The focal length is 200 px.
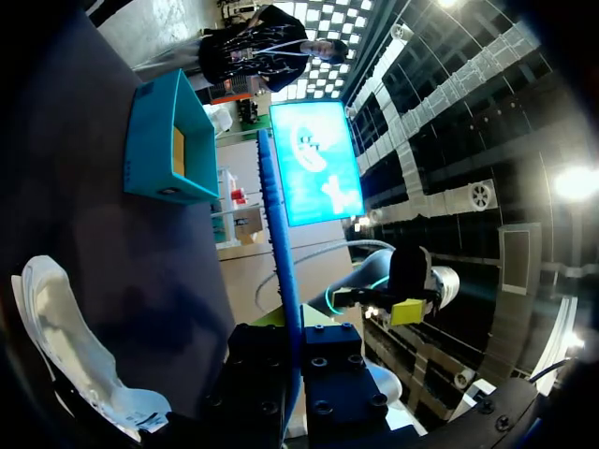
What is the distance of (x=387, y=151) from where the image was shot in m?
5.074

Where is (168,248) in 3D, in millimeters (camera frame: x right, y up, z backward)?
(-374, -55, -483)

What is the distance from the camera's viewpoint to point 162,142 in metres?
0.304

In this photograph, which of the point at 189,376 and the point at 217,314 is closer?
the point at 189,376

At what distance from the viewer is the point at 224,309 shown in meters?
0.876

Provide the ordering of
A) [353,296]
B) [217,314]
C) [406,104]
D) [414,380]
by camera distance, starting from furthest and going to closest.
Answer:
1. [414,380]
2. [406,104]
3. [217,314]
4. [353,296]

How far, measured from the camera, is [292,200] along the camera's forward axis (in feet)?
5.009

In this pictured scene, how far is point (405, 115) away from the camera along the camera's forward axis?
396.3 centimetres

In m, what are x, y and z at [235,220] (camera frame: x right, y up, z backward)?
(-0.585, 0.085, -1.799)

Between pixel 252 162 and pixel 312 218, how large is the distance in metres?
1.459

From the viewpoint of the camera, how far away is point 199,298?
0.631m

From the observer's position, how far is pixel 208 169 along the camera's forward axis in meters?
0.663

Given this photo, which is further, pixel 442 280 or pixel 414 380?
pixel 414 380

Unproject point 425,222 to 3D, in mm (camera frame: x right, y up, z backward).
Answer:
(3420, 192, -4516)

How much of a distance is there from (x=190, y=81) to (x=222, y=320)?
4.492 feet

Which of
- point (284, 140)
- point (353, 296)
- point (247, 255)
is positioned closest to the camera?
point (353, 296)

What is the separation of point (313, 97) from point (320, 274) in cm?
732.8

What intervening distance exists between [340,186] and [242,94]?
2378 mm

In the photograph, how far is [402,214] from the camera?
201.47 inches

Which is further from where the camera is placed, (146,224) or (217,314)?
(217,314)

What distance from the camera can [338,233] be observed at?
2.344 metres

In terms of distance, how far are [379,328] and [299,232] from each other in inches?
248.89

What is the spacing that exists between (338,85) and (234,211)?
24.485ft
